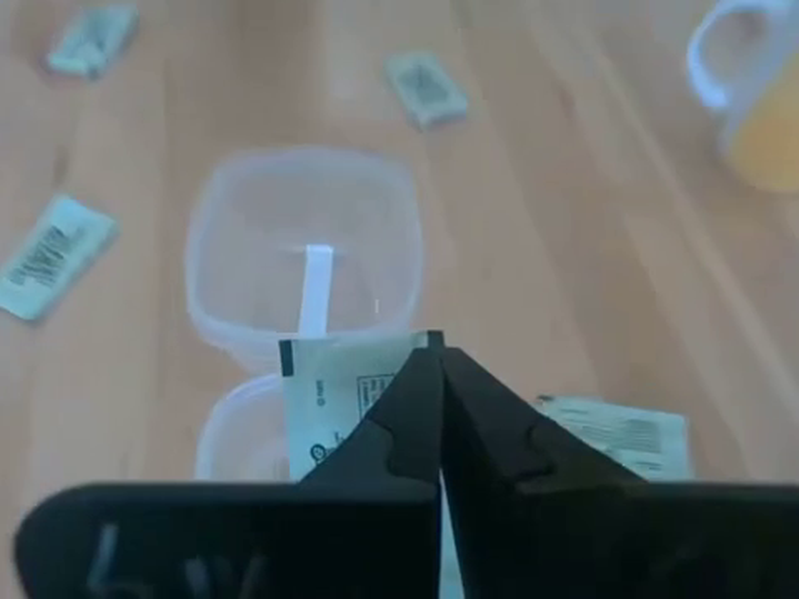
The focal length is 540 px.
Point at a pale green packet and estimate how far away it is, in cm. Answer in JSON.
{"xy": [74, 232], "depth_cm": 26.1}
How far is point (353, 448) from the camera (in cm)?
6.6
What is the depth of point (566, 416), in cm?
23.0
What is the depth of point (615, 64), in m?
0.37
